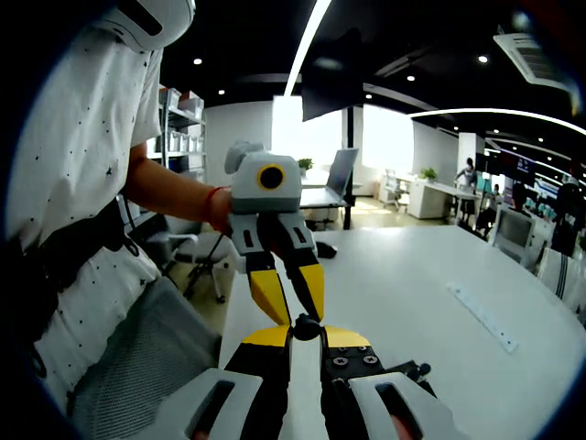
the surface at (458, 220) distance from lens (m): 2.93
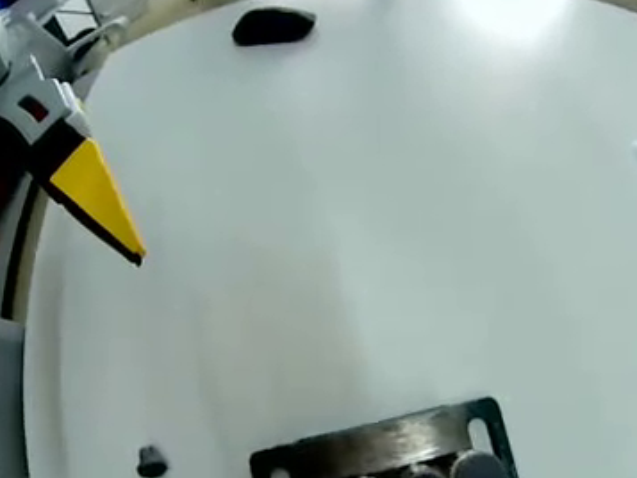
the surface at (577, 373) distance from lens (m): 0.17
